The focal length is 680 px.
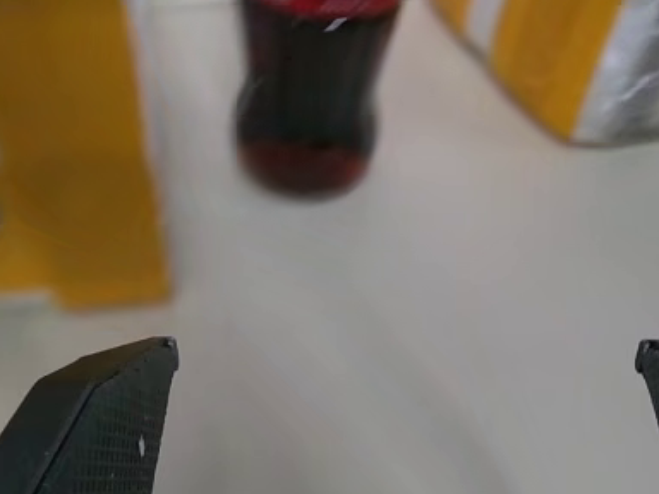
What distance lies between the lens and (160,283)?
219 mm

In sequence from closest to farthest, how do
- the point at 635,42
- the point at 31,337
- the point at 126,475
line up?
the point at 126,475 → the point at 31,337 → the point at 635,42

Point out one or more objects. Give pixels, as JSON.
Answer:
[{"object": "loose bottle", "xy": [311, 50]}]

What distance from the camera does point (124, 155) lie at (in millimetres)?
178

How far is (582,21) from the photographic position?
277mm

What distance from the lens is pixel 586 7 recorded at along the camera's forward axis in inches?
10.78

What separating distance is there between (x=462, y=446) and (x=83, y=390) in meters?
0.140

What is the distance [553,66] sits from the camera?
29.8cm

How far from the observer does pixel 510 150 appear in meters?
0.291

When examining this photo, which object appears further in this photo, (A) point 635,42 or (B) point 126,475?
(A) point 635,42

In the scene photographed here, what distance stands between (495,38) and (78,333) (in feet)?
0.760

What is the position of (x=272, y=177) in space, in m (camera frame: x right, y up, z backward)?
(-0.022, 0.026, -0.261)

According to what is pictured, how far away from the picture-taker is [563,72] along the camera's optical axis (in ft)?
0.966

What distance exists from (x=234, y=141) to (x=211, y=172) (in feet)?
0.066

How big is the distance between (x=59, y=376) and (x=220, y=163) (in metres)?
0.194

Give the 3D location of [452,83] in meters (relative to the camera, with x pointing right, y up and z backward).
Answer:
(0.057, 0.076, -0.321)

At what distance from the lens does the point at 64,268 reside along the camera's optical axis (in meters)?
0.206
